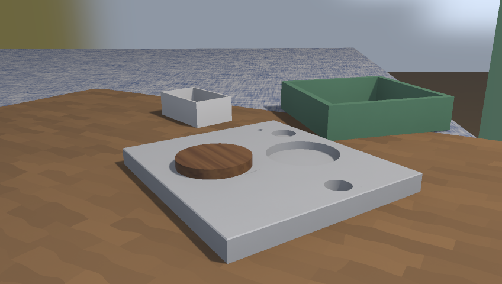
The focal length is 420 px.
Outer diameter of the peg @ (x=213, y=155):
5 cm
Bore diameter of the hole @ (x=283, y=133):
2 cm
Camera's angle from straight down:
72°
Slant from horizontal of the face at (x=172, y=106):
90°
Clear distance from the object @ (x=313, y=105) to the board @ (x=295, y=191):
2 cm
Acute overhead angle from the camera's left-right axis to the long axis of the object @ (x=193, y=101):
51°
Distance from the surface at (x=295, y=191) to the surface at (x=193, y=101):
18 cm
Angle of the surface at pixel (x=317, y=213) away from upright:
0°
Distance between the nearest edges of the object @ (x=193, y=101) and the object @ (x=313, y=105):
6 cm
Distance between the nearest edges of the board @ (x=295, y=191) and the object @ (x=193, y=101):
5 cm
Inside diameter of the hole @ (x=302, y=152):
5 cm
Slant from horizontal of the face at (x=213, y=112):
90°
